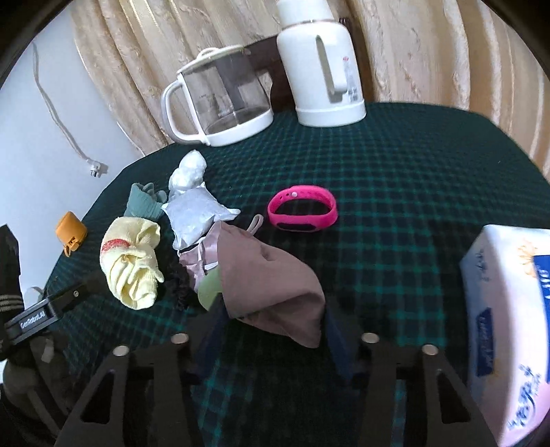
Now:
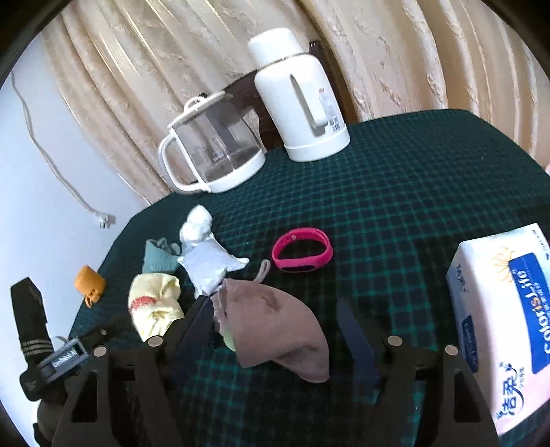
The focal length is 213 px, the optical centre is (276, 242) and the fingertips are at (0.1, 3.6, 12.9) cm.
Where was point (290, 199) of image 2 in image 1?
[295, 158]
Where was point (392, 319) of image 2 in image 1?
[398, 299]
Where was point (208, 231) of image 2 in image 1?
[199, 179]
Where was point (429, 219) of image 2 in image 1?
[444, 202]
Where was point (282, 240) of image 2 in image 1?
[281, 196]
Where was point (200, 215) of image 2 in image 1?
[194, 159]
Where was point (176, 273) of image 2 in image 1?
[159, 221]
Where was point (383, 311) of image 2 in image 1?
[388, 289]
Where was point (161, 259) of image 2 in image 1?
[144, 204]
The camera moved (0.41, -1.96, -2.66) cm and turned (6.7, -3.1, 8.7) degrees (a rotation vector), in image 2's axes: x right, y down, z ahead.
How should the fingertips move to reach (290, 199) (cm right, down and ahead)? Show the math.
In image 1: (295, 158)
Lens distortion: too large to triangulate
Estimated depth ≈ 29.1 cm
Right of the camera ≈ 2.0 cm
Down from the camera ≈ -6.0 cm
Offset = (right, down, depth) − fingertips = (2.0, -6.0, 29.1) − (0.1, 3.6, 12.9) = (1.9, -9.6, 16.2) cm
Between the fingers? no
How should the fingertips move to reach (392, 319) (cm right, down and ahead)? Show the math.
In image 1: (398, 299)
Lens distortion: large, but it has little effect on this depth
With the camera's turn undone = (398, 299) rotated by (-6.7, 3.1, -8.7) degrees = (428, 307)
Disparity in x = 428 − 392 = 36 px
Pixels from centre = 428 − 276 = 152 px
Depth = (focal length × move right − pixels from centre × move ahead) ÷ disparity = (213 × 0.41 − 152 × (-2.66)) ÷ 36 = (87.33 − (-404.32)) ÷ 36 = 491.65 ÷ 36 = 13.7 cm
Right of the camera ≈ 8.8 cm
Down from the camera ≈ 5.8 cm
Offset = (right, down, depth) − fingertips = (8.8, 5.8, 13.7) − (0.1, 3.6, 12.9) = (8.7, 2.2, 0.8) cm
Between the fingers? no
